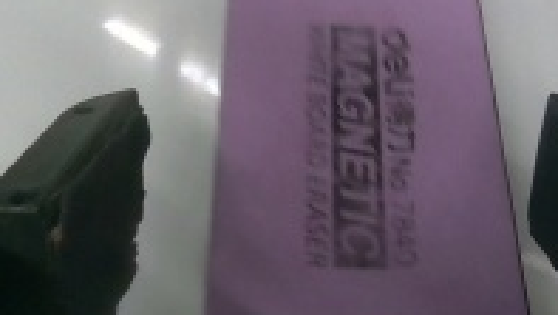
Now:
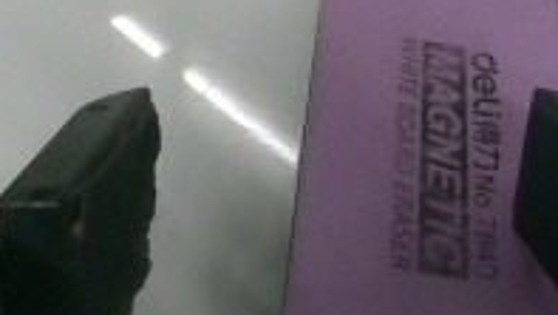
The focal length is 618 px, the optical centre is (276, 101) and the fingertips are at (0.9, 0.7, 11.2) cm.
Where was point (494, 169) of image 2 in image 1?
[410, 151]
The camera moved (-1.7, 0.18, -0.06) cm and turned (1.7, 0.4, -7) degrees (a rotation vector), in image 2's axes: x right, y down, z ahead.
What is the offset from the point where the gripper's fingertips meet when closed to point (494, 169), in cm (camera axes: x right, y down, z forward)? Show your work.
Match in image 1: (410, 151)
Lens distortion: small
Corrected for the turn = (410, 151) rotated by (-1.7, -0.4, 7) degrees = (398, 185)
Disparity in x = 398 − 494 = -96 px
Pixels from centre = 398 − 276 = 122 px
Depth = (focal length × move right − pixels from centre × move ahead) / disparity = (618 × (-1.7) − 122 × (-0.06)) / (-96) = (-1050.6 − (-7.32)) / (-96) = -1043.28 / (-96) = 10.9 cm
Right of the camera = (x − centre x) × depth / focal length = (494 − 276) × 10.9 / 618 = 3.8 cm
Down from the camera = (y − centre y) × depth / focal length = (169 − 101) × 10.9 / 618 = 1.2 cm
From the fingertips = (right, down, depth) − fingertips = (3.8, 1.2, 10.9) − (0.9, 0.7, 11.2) = (2.9, 0.5, -0.3) cm
Would closing now pinch that exact spot? maybe
